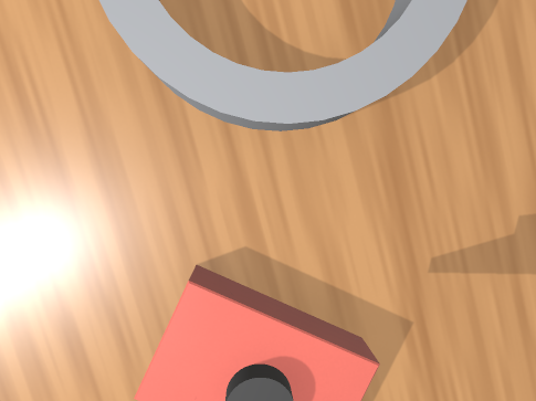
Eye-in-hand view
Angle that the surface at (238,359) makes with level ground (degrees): 0
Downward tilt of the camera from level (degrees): 84
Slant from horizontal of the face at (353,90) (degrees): 0
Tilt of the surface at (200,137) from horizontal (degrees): 0
